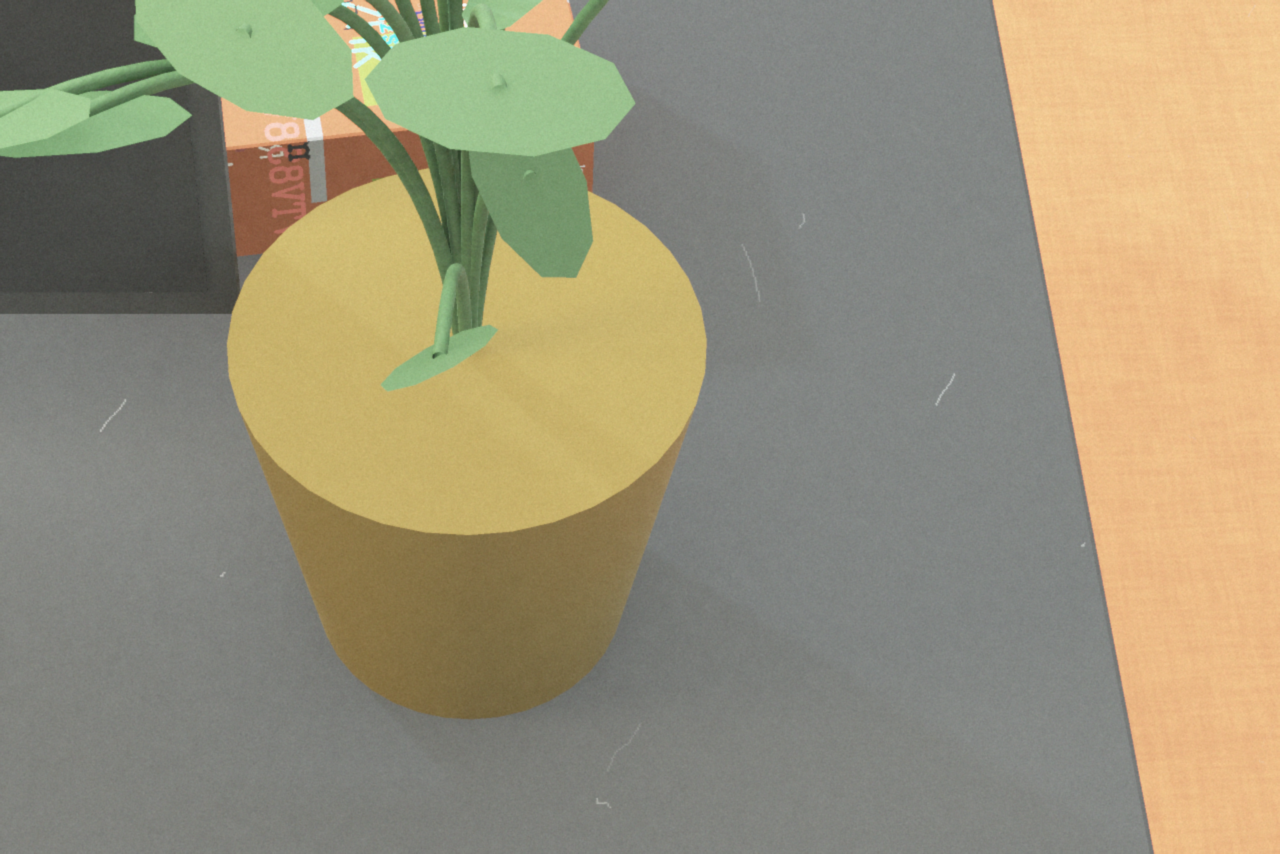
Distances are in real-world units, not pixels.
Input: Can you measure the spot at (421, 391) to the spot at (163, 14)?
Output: 21.7 centimetres
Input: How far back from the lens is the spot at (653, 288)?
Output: 97.9 centimetres
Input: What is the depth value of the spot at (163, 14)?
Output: 75.7 centimetres
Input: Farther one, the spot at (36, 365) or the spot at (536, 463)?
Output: The spot at (36, 365)
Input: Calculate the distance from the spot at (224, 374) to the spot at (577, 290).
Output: 18.8 centimetres
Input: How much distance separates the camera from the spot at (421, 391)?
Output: 95.1 centimetres
